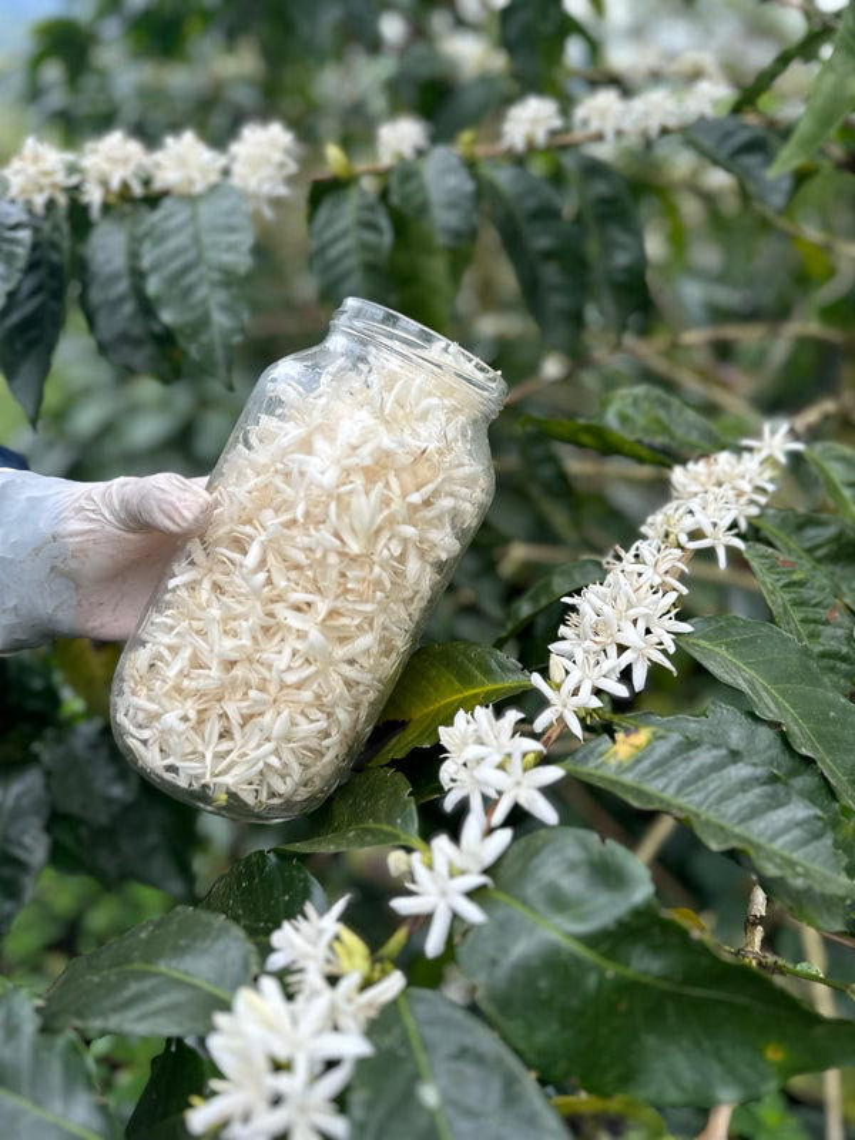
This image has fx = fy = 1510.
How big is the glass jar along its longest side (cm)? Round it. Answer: 23 cm
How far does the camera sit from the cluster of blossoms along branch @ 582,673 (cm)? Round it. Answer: 68 cm
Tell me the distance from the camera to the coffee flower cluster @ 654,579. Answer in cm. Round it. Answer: 70 cm
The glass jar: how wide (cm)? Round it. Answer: 10 cm
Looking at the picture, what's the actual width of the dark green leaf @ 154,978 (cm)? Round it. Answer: 5 cm
